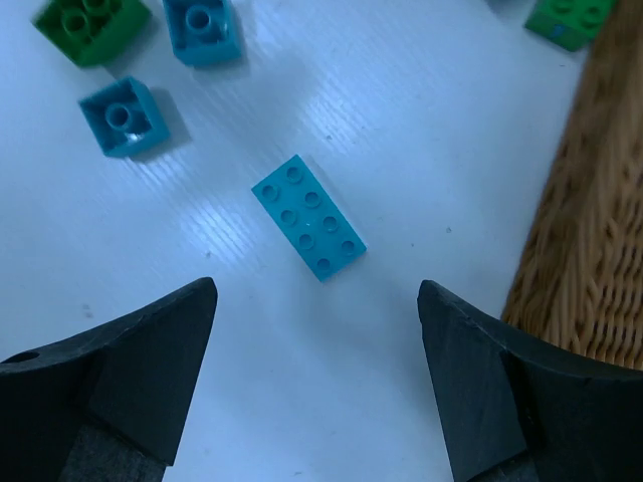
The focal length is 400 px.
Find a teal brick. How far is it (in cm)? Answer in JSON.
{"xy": [308, 217], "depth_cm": 21.0}
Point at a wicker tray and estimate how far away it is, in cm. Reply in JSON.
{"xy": [583, 231], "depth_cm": 17.3}
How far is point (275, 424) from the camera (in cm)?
24.4
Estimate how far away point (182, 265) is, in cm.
23.3
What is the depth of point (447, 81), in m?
0.219
